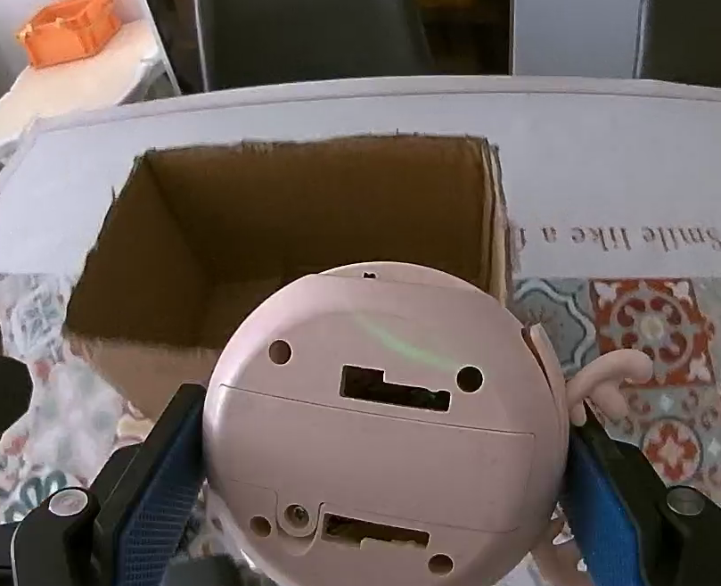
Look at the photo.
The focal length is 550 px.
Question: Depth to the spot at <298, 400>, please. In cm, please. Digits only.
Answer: 9.4

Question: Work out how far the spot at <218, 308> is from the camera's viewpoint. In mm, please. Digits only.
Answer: 441

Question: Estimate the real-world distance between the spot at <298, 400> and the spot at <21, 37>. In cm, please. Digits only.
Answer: 178.8

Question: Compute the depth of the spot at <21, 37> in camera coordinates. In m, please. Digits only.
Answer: 1.322

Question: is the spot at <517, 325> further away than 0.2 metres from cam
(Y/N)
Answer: N.

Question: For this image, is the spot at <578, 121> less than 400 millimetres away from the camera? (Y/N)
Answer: N.

